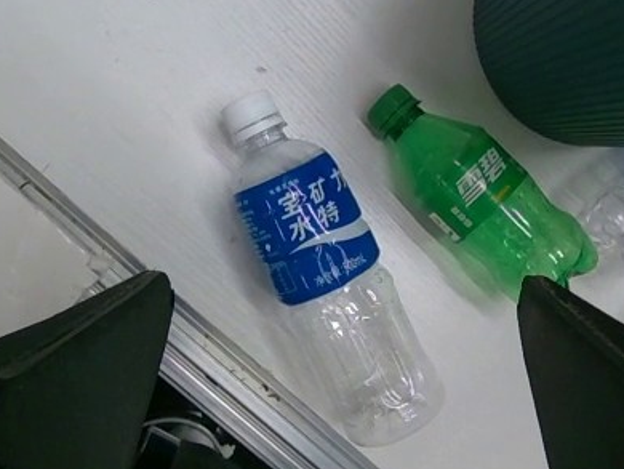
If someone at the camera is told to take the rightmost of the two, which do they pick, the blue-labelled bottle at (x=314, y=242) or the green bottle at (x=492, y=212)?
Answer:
the green bottle
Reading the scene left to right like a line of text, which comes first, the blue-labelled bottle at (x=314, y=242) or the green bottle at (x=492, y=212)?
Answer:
the blue-labelled bottle
